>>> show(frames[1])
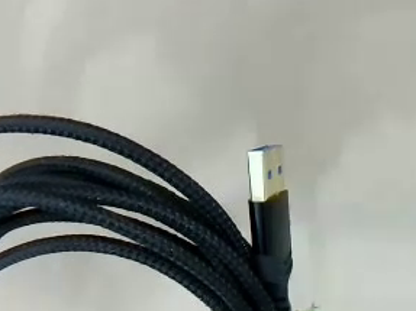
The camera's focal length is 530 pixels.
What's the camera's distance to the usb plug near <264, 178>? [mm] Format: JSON {"value_mm": 121}
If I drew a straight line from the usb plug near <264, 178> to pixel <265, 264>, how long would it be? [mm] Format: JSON {"value_mm": 21}
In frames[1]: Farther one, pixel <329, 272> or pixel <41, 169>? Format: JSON {"value": "pixel <329, 272>"}
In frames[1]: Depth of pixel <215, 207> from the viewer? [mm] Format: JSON {"value_mm": 122}
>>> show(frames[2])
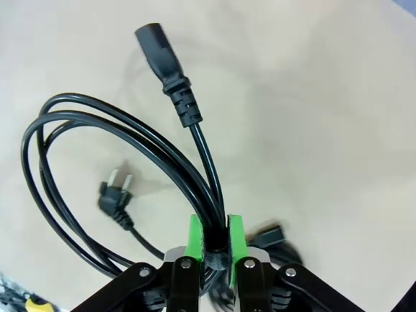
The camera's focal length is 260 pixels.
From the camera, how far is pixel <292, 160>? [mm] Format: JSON {"value_mm": 253}
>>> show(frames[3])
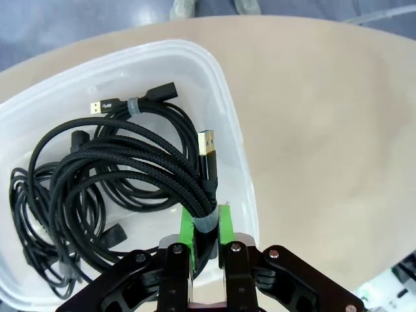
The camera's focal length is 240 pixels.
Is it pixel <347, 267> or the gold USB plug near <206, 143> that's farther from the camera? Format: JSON {"value": "pixel <347, 267>"}
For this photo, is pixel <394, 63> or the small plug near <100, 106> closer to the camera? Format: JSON {"value": "small plug near <100, 106>"}
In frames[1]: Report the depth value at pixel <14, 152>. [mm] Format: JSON {"value_mm": 224}
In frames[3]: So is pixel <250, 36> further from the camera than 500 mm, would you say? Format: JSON {"value": false}
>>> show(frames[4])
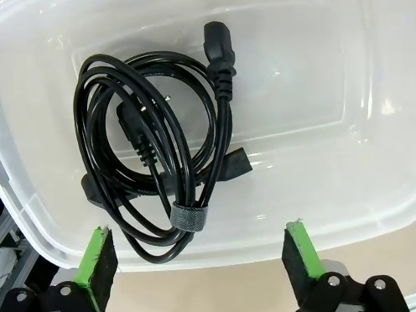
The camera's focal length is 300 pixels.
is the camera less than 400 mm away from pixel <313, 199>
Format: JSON {"value": true}
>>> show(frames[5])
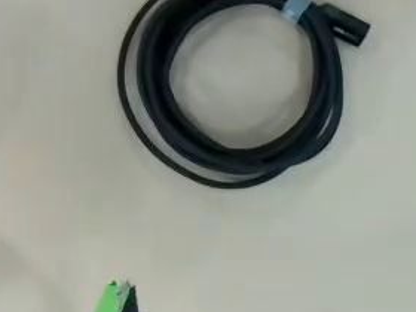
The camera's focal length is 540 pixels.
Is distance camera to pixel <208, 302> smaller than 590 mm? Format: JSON {"value": true}
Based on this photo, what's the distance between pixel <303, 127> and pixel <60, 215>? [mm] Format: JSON {"value_mm": 156}
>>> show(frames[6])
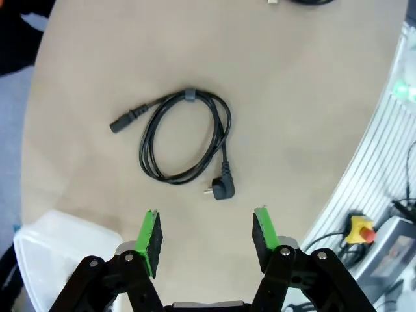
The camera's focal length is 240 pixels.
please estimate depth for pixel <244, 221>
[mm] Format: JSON {"value_mm": 428}
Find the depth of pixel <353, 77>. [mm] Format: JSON {"value_mm": 338}
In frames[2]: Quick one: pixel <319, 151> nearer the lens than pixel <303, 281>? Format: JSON {"value": false}
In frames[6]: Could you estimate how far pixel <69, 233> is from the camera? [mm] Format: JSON {"value_mm": 354}
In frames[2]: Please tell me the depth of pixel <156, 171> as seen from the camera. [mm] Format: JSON {"value_mm": 270}
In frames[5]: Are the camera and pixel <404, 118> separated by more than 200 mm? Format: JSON {"value": true}
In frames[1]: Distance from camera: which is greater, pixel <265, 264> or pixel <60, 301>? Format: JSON {"value": "pixel <60, 301>"}
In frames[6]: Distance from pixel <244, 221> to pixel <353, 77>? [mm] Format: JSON {"value_mm": 331}
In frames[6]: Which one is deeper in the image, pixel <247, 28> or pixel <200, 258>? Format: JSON {"value": "pixel <200, 258>"}
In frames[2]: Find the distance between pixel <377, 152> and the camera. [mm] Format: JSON {"value_mm": 241}
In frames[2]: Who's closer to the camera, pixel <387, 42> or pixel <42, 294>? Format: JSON {"value": "pixel <387, 42>"}
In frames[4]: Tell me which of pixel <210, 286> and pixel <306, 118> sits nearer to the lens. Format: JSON {"value": "pixel <306, 118>"}
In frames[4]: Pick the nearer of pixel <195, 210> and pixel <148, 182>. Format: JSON {"value": "pixel <195, 210>"}
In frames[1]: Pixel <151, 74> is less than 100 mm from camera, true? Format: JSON {"value": false}
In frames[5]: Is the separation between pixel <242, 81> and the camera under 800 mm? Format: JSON {"value": true}
